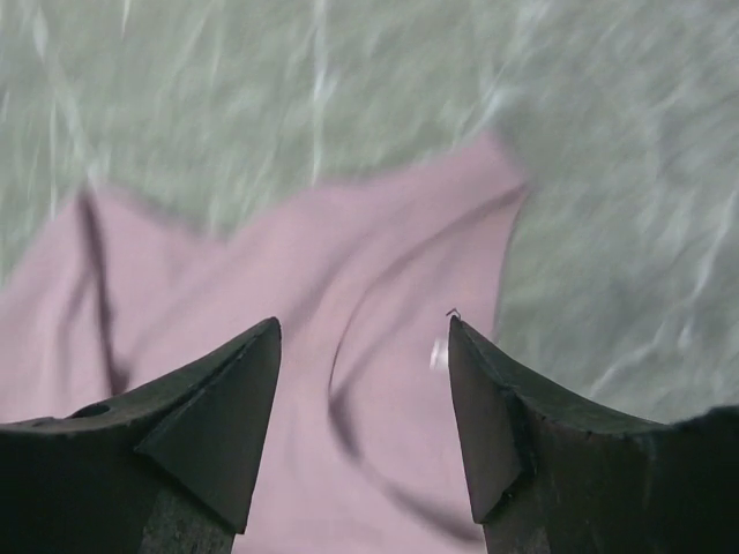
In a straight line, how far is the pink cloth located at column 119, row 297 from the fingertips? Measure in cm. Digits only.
24.7

